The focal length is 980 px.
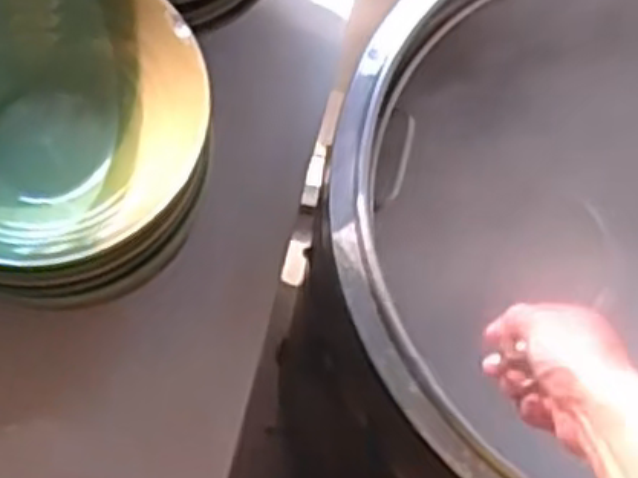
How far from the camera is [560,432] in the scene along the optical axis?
0.609 meters

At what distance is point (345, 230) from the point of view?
65.3cm

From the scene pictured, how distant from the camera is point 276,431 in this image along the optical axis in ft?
4.123

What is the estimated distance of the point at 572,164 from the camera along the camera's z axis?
78.1 cm

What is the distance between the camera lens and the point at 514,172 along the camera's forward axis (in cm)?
77.4

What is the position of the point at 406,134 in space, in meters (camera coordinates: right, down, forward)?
(0.063, -0.078, 0.734)

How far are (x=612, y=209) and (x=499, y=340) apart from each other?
0.663ft

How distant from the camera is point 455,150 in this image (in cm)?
75.7

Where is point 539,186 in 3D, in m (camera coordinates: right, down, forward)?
(0.168, -0.041, 0.782)

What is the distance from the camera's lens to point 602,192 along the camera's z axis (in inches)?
31.06

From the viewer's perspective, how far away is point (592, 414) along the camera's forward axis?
561 millimetres

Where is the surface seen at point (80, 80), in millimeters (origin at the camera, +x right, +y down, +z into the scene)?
(-155, -103, 617)

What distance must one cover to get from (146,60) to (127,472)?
0.913 feet

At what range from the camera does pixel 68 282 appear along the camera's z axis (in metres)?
0.555

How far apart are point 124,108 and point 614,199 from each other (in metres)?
0.394
